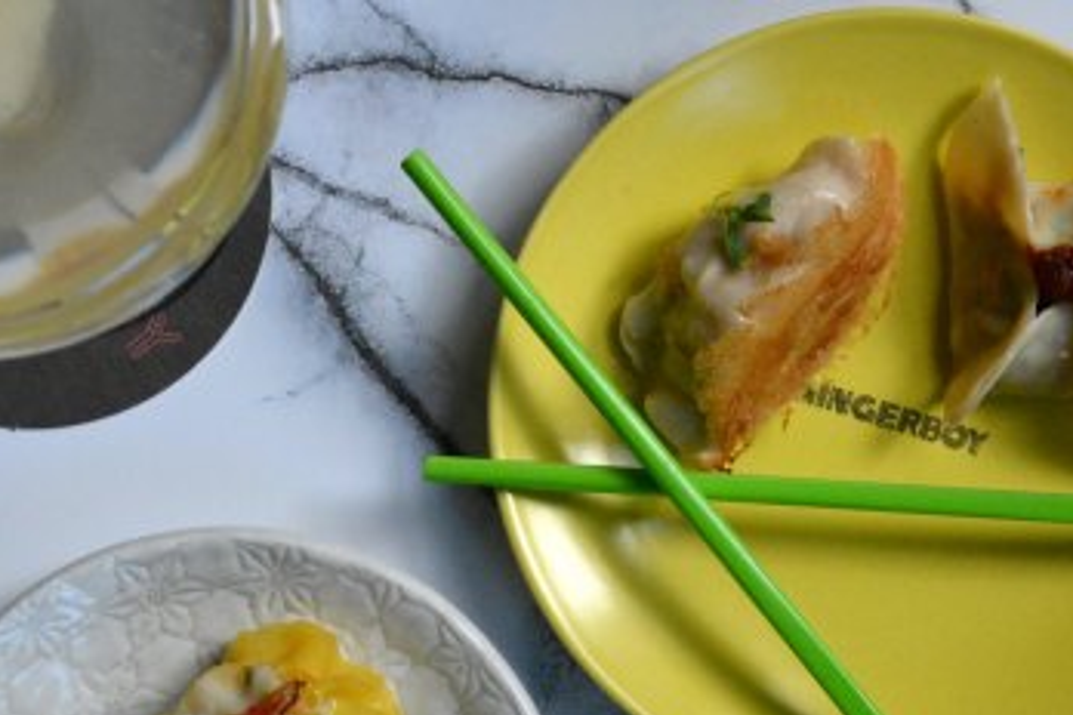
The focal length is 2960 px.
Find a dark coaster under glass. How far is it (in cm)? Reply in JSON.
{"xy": [100, 355], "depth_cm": 62.7}
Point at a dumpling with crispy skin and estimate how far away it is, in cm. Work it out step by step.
Position in the image: (763, 297)
Endpoints: (655, 426), (889, 143)
Apparent span = √((889 - 655)² + (426 - 143)²) = 367 px
Real span ≈ 7.5 cm
Distance from the camera = focal length × real span / apparent span = 2960 × 7.5 / 367 = 60.5 cm
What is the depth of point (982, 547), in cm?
62.1
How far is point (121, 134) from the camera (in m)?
0.540
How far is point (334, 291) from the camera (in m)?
0.633
